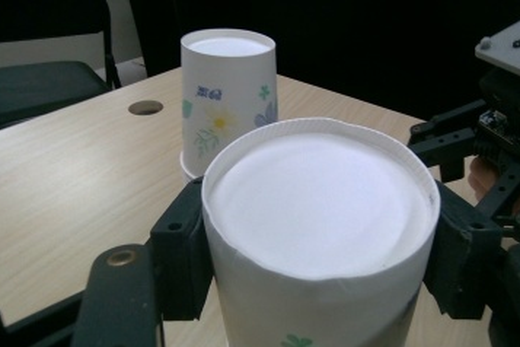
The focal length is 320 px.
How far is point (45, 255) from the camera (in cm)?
26.2
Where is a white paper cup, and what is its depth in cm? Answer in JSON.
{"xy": [321, 194], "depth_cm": 8.0}
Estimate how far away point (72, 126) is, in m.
0.419
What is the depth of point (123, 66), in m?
1.718
